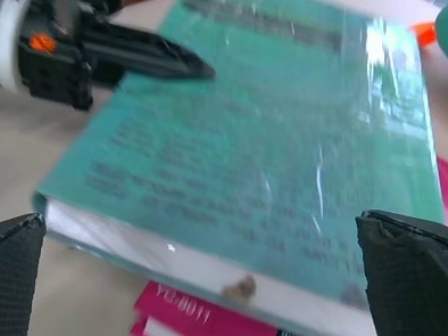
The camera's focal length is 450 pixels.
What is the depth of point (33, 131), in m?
0.29
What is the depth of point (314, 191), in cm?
20.4
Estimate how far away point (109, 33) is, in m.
0.24
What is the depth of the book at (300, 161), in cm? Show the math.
Real size ≈ 16.7 cm
Edge pixels: (117, 91), (444, 217)
Size in the image = √((444 - 117)² + (217 - 91)²) = 350 px
Depth = focal length × real size / size in the image = 450 × 16.7 / 350 = 21.5 cm
